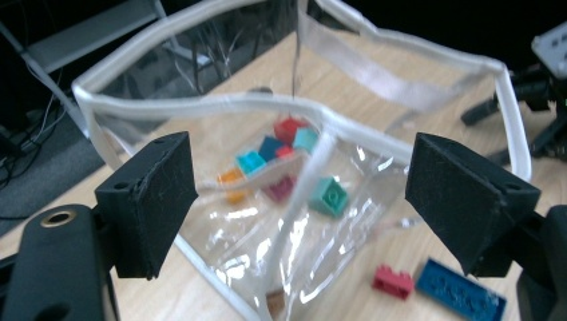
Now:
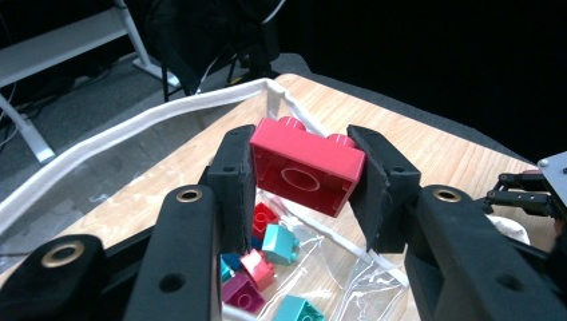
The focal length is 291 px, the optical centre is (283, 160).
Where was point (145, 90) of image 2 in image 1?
[175, 70]
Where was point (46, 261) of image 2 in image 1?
on the gripper
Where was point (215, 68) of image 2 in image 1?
[242, 41]
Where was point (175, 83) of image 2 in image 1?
[204, 62]
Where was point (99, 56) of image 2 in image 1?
hidden
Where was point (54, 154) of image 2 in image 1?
hidden
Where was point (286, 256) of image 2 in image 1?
hidden
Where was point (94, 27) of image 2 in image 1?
[127, 12]
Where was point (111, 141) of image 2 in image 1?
[181, 23]
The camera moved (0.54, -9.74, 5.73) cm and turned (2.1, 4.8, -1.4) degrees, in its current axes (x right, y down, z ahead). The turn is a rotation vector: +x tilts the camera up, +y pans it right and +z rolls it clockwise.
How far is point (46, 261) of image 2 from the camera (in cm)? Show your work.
Same point in image 1: it moves with the camera, so can't triangulate
Depth ~ 5.7 cm
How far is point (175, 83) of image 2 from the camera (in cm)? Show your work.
Same point in image 1: (204, 62)
Lens distortion: small
Corrected for the turn = (204, 62) rotated by (-2.1, -4.8, 1.4) degrees = (181, 69)
Parallax in y = 69 - 83 = -14 px
Pixels from centre = 69 - 160 = -91 px
Depth = (focal length * move down - pixels from centre * move ahead) / parallax = (291 * (-9.74) - (-91) * 5.73) / (-14) = (-2834.34 - (-521.43)) / (-14) = -2312.91 / (-14) = 165.2 cm
